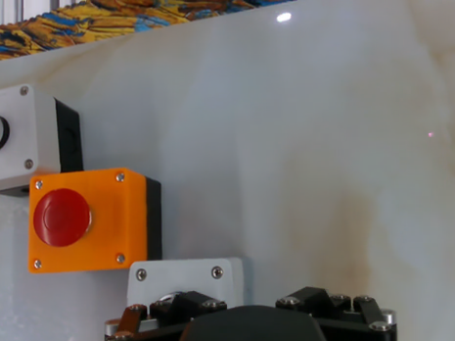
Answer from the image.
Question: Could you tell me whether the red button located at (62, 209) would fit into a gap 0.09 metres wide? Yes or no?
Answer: yes

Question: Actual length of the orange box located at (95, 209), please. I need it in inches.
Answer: 4.0

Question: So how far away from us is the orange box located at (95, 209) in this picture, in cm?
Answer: 32.1

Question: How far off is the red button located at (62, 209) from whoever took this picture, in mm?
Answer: 304

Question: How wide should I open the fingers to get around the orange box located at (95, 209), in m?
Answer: 0.071

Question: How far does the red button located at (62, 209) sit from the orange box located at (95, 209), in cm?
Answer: 2.4

